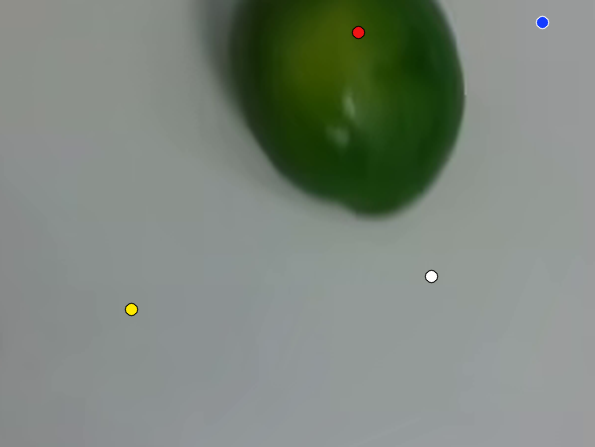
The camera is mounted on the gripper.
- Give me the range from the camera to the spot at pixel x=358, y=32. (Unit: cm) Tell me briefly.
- 32 centimetres.
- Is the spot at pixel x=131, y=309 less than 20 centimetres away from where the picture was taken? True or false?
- false
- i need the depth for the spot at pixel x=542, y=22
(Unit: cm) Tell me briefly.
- 40 centimetres.
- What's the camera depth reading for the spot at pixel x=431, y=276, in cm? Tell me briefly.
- Somewhere near 39 centimetres.
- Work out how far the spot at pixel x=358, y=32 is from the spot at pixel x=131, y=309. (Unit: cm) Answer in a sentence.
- They're about 12 centimetres apart.
